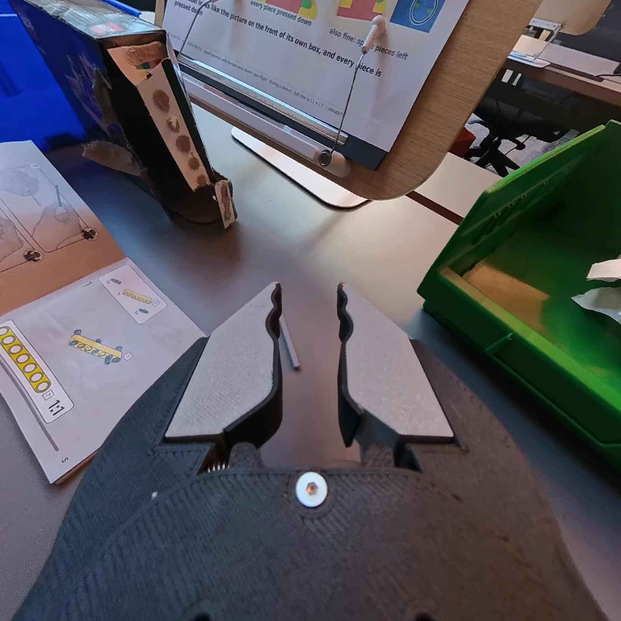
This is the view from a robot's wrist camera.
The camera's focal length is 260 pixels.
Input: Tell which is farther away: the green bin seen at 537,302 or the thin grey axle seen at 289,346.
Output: The green bin.
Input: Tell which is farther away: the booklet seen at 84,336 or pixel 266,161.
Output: Pixel 266,161.
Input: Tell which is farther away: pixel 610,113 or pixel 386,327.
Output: Pixel 610,113.
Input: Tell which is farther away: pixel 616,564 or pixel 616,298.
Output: Pixel 616,298.
